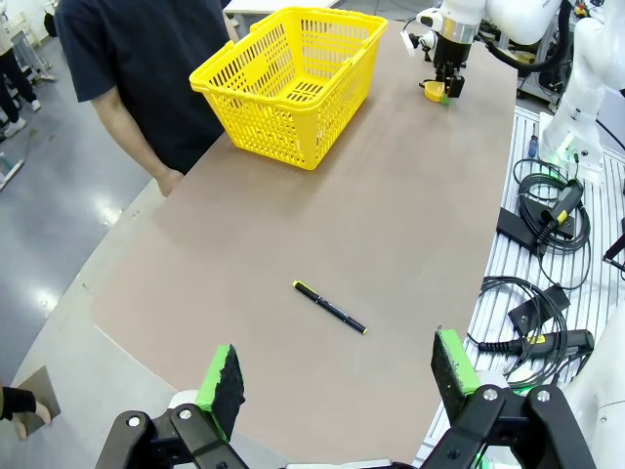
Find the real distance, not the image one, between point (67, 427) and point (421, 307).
168.5 cm

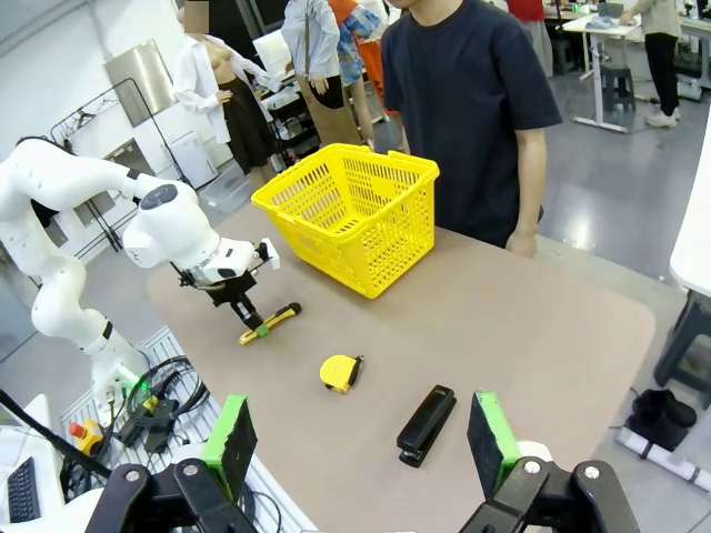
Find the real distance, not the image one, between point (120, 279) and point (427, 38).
349.7 cm

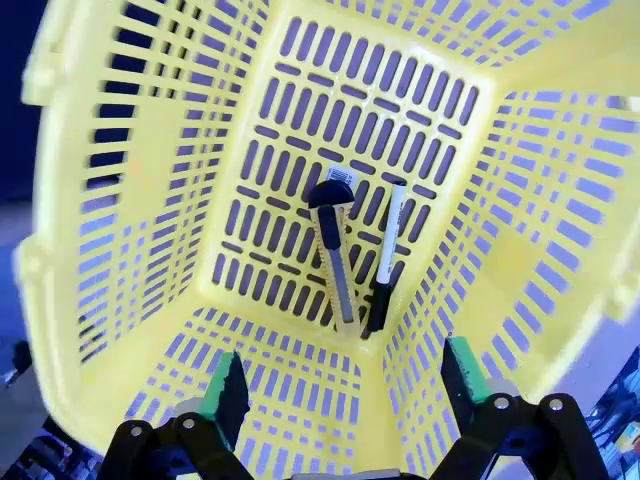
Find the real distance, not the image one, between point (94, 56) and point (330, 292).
25.6 cm

